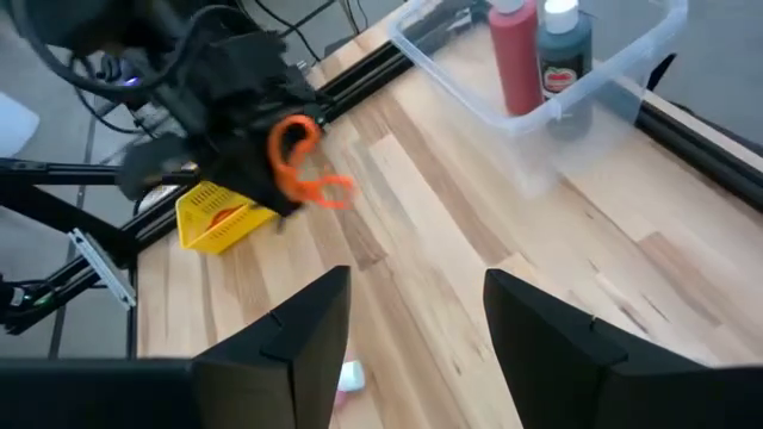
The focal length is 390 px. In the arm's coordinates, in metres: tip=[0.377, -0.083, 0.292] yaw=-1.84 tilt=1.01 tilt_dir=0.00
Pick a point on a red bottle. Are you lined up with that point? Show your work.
Red bottle: pixel (507, 35)
Going straight down, the gripper lands at: (529, 417)
Offset right in the picture ≈ 0.060 m (measured parallel to the ground, though from here the point appears left of the landing spot)
Offset up in the picture ≈ 0.341 m
Picture right, in the arm's axes = (cos(yaw), sin(yaw)) = (cos(-1.84), sin(-1.84)) = (-0.266, -0.964)
Picture up, in the arm's axes = (-sin(yaw), cos(yaw)) = (0.964, -0.266)
Move = offset right × picture right + offset up × picture up = 0.060 × (-0.266, -0.964) + 0.341 × (0.964, -0.266) = (0.313, -0.149) m
Goal = tip + move = (0.377, -0.083) + (0.313, -0.149) = (0.690, -0.232) m
Distance to move = √(0.313² + (-0.149)²) = 0.347 m
Lined up (within 0.02 m)? 0.347 ≥ 0.02, so no
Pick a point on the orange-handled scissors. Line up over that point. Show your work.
Orange-handled scissors: pixel (303, 191)
Going straight down, the gripper lands at: (529, 417)
Offset right in the picture ≈ -0.135 m
Offset up in the picture ≈ 0.159 m
Picture right, in the arm's axes = (cos(yaw), sin(yaw)) = (cos(-1.84), sin(-1.84)) = (-0.266, -0.964)
Picture up, in the arm's axes = (-sin(yaw), cos(yaw)) = (0.964, -0.266)
Move = offset right × picture right + offset up × picture up = -0.135 × (-0.266, -0.964) + 0.159 × (0.964, -0.266) = (0.189, 0.088) m
Goal = tip + move = (0.377, -0.083) + (0.189, 0.088) = (0.566, 0.005) m
Distance to move = √(0.189² + 0.088²) = 0.208 m
Lined up before moving (within 0.02 m)? 0.208 ≥ 0.02, so no
